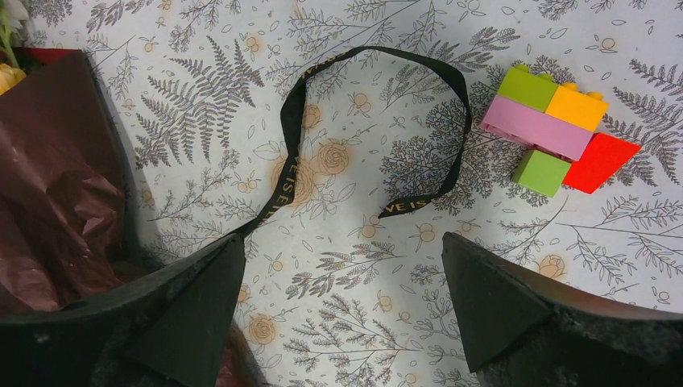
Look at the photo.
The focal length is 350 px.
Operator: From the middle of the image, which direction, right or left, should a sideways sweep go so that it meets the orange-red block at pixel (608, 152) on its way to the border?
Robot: right
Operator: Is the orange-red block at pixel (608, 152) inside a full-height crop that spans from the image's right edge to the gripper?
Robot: yes
